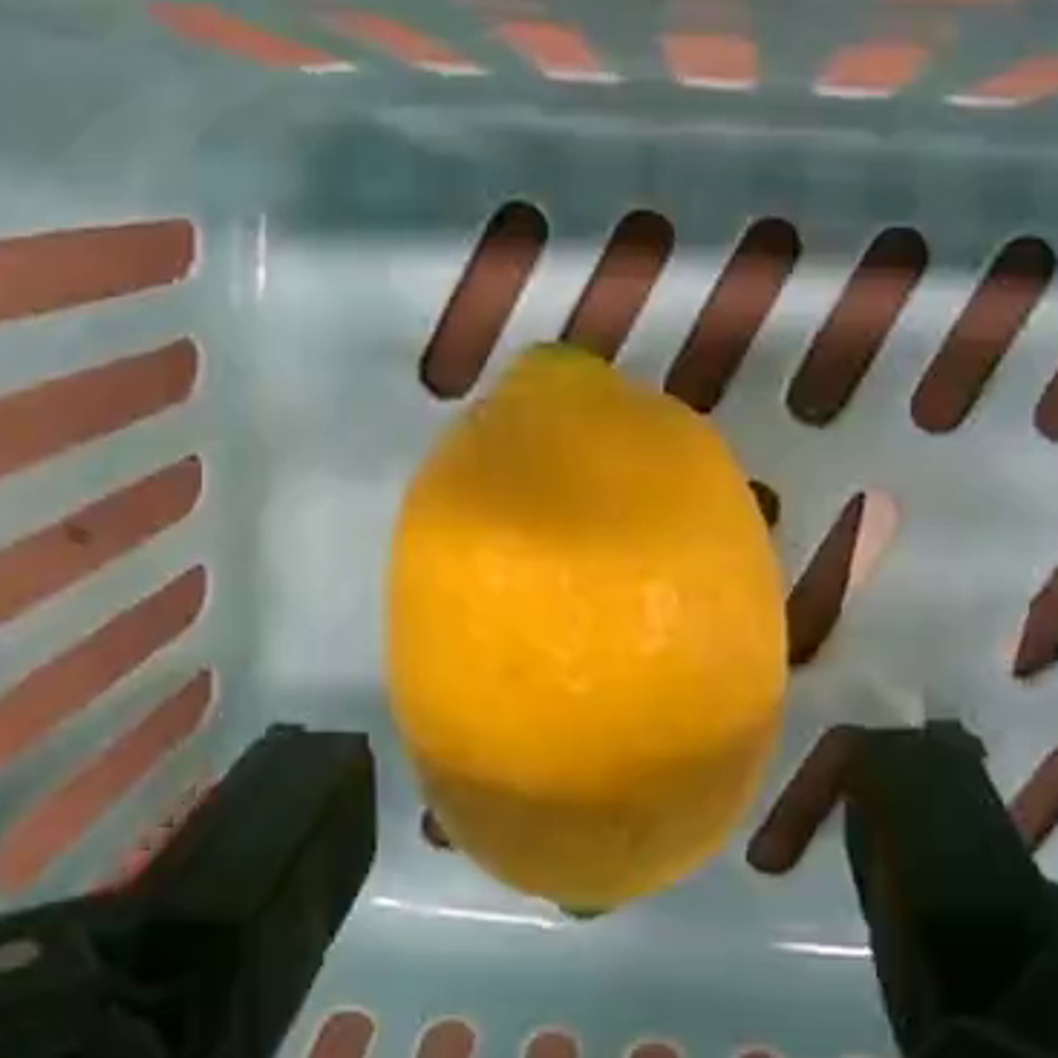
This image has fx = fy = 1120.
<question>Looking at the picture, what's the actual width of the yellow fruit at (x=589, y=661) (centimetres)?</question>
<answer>About 5.6 centimetres.</answer>
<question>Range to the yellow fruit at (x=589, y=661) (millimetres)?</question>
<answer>Somewhere near 146 millimetres.</answer>
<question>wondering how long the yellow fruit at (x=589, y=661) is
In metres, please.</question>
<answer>It measures roughly 0.081 metres.</answer>
